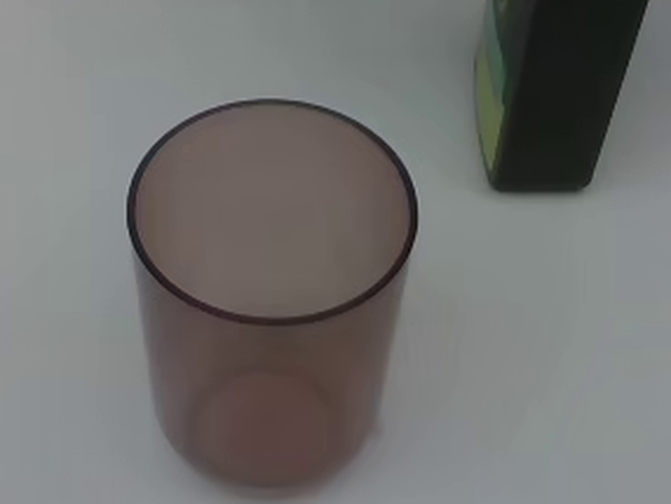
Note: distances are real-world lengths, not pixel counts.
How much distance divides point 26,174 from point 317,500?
16.7 cm

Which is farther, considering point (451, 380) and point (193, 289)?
point (451, 380)

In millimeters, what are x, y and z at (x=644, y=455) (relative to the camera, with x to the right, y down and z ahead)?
(96, 63, 442)

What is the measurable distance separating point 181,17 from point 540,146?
16.5 cm

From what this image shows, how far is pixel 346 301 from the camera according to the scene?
1.255ft

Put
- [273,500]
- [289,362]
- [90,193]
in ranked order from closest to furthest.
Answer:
[289,362] → [273,500] → [90,193]

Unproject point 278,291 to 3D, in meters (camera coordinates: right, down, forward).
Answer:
(-0.016, 0.011, 0.403)

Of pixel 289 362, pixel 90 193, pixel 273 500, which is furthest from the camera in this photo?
pixel 90 193

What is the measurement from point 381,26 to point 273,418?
229 millimetres

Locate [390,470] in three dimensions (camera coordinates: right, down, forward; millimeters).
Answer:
(17, 67, 437)

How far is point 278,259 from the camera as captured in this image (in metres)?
0.402

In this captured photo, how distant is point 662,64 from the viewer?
564mm

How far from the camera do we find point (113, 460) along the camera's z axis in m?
0.434

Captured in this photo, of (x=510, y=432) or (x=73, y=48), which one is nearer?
(x=510, y=432)

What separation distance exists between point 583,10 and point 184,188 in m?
0.139

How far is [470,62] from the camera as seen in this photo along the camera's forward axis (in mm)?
561

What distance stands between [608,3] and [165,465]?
194 millimetres

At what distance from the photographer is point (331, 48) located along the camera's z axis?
562 millimetres

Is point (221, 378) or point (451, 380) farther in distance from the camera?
point (451, 380)

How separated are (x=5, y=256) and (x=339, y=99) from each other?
0.141 metres

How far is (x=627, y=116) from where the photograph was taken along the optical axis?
54.3cm

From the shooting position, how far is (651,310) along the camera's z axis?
0.481m

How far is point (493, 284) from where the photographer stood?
1.597 ft
